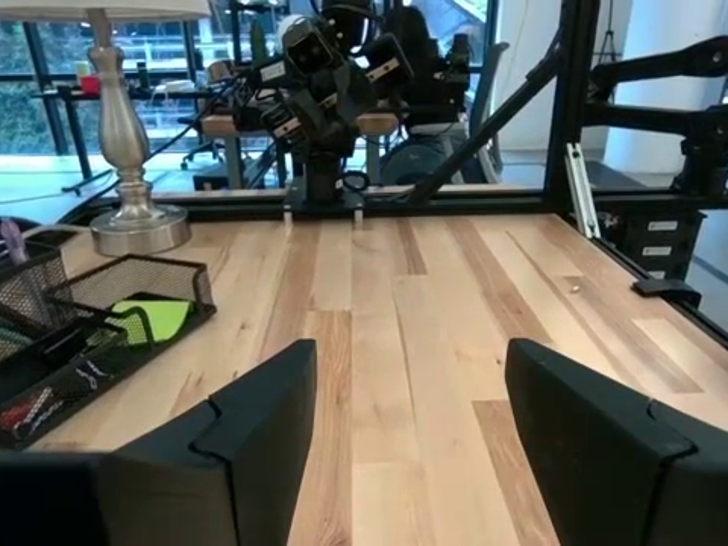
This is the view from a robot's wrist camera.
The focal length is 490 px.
(1) The organizer at (18, 346), left of the hand or right of it?
Solution: left
(2) Distance from the jaw tips to the organizer at (18, 346) along the approach axis (centimeters)? Leave out the unit.
Solution: 24
